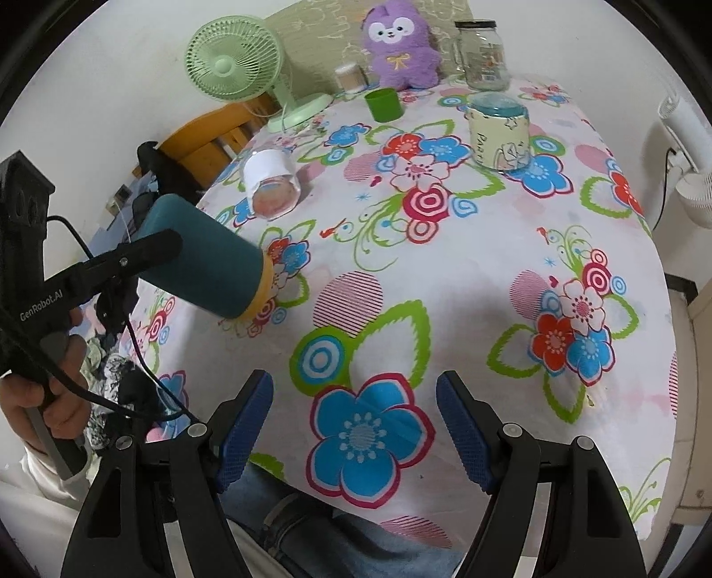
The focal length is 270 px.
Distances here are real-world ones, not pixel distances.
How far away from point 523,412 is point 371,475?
0.102 meters

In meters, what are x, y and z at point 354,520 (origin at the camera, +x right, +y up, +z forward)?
(0.000, -0.287, 0.278)

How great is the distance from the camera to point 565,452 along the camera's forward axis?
6.0 cm

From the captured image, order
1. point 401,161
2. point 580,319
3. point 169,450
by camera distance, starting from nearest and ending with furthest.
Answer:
point 169,450
point 580,319
point 401,161

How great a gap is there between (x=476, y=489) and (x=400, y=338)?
0.115m

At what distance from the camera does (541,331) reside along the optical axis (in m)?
0.151

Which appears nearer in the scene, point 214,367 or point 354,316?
point 354,316

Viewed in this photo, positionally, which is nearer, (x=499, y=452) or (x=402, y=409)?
(x=499, y=452)

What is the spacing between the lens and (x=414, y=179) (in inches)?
10.40

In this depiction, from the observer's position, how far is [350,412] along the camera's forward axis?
6.89 inches

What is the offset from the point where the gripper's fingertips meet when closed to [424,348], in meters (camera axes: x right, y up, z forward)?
(0.046, 0.006, 0.049)

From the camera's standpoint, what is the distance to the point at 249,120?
64.9 centimetres

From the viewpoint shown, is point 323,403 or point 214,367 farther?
point 214,367

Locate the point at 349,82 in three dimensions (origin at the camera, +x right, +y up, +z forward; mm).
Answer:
(-11, 509, 478)

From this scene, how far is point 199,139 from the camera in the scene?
735 millimetres

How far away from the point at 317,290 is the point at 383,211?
0.101m

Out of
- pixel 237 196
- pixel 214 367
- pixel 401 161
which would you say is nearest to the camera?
pixel 214 367

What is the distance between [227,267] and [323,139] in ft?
1.119

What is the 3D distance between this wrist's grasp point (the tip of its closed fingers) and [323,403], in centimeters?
7.0

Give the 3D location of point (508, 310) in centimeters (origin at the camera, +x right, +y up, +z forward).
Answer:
(10.6, -0.4, 16.7)

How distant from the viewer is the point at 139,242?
0.382ft

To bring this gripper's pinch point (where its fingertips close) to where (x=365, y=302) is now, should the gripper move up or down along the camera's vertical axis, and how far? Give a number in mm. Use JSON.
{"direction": "up", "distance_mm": 37}

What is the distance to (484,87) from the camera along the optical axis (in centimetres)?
32.5

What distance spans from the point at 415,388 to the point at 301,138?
18.67 inches

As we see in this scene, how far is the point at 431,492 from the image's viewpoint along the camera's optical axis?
0.130 metres

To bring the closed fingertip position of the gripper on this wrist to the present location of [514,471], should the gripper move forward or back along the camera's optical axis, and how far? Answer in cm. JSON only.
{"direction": "back", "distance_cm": 7.5}

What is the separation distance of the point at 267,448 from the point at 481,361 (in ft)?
0.548
